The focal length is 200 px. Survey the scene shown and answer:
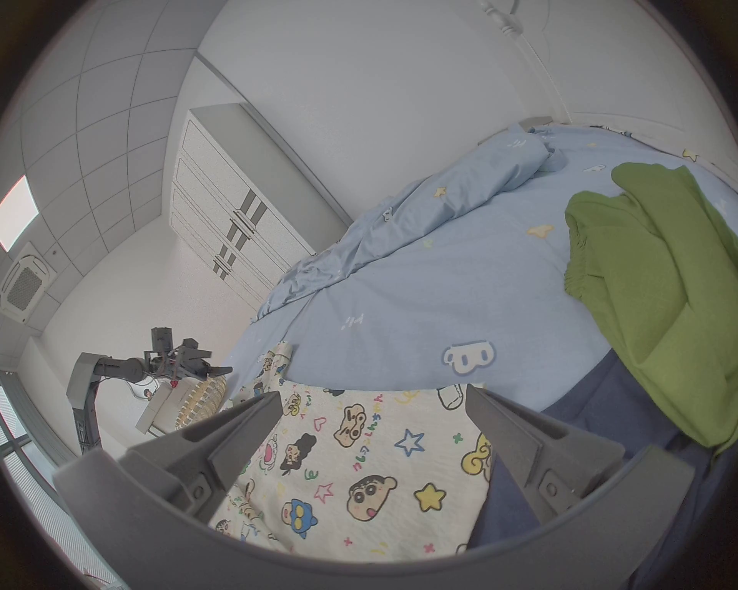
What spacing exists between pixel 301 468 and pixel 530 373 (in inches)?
10.32

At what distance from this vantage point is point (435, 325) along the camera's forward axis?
232 millimetres

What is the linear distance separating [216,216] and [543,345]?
2.07 meters

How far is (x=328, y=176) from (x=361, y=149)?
14.24 inches

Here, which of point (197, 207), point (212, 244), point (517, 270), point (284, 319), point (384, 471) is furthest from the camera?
point (212, 244)

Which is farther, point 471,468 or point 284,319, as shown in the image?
point 284,319

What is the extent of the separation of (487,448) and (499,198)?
429mm

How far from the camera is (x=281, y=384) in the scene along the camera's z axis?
1.185 ft

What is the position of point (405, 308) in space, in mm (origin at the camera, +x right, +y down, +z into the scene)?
(56, 19, 296)

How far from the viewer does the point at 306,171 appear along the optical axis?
1450 millimetres

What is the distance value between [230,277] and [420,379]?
2439 millimetres

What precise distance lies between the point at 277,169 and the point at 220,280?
64.34 inches

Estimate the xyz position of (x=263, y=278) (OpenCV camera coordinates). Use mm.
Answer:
(-1012, -165, 1794)

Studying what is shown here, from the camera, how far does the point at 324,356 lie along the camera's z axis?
1.131ft

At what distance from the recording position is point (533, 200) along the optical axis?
0.26m

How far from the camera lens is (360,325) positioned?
1.124 ft

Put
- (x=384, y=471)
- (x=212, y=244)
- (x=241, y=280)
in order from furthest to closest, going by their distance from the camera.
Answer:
(x=241, y=280) → (x=212, y=244) → (x=384, y=471)

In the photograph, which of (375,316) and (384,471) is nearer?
(384,471)

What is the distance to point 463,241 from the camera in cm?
32.1

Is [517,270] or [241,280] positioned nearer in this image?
[517,270]

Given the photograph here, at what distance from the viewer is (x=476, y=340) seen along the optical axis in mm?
181

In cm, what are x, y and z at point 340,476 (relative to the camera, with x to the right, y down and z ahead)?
(-2.7, 18.0, 15.5)

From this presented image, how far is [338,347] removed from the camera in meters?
0.34
